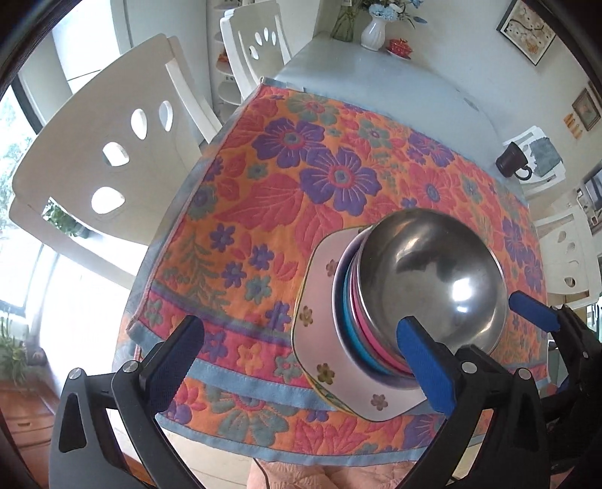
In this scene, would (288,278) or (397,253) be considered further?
(288,278)

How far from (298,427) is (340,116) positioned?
1.439 feet

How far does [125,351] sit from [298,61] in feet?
2.323

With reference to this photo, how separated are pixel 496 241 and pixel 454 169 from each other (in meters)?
0.157

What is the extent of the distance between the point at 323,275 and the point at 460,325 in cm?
12.1

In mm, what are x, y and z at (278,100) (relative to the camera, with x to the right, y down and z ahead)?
(-32, -256, 335)

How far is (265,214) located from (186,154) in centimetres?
22.5

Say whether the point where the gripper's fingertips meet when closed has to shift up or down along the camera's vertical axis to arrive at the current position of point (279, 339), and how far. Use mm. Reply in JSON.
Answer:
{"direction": "down", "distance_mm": 49}

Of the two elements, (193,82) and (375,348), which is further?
(193,82)

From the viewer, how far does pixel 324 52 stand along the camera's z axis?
0.550 meters

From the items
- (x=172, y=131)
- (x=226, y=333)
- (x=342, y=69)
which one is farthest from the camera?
(x=342, y=69)

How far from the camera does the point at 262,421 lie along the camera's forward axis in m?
0.177

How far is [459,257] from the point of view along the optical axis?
5.90 inches

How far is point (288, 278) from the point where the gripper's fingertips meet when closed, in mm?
100

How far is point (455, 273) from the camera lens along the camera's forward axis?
0.495 feet

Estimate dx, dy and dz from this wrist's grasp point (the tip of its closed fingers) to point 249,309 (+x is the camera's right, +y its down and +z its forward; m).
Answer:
(-0.046, 0.022, 0.082)

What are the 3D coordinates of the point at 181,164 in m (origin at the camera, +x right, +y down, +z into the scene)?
(-0.198, -0.146, 0.339)

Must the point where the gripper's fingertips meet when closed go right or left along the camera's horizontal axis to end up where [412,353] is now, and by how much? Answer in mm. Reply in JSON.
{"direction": "right", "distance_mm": 52}

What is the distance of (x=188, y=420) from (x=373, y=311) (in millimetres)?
202

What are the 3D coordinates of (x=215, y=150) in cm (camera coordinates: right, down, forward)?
(-11.3, -13.6, 28.1)

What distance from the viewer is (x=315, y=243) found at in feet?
0.813

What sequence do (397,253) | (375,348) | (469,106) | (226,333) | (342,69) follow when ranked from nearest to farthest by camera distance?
1. (375,348)
2. (397,253)
3. (226,333)
4. (342,69)
5. (469,106)

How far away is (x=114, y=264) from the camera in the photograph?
0.232 meters

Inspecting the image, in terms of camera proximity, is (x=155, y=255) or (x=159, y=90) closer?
(x=155, y=255)

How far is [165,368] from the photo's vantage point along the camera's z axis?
6.9 cm

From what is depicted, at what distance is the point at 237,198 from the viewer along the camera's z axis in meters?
0.254

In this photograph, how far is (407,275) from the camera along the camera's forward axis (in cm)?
15.5
